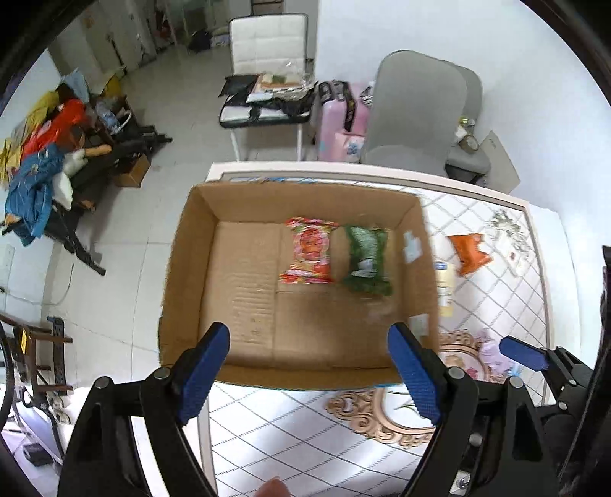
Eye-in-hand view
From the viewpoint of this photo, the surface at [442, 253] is forty centimetres away.
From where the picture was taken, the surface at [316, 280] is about thirty-four centimetres away.
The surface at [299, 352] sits thirty-three centimetres from the camera.
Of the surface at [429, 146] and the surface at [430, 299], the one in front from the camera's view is the surface at [430, 299].
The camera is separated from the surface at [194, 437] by twenty-eight centimetres.
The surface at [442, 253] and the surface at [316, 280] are twenty-six centimetres apart.
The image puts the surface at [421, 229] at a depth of thirty centimetres.
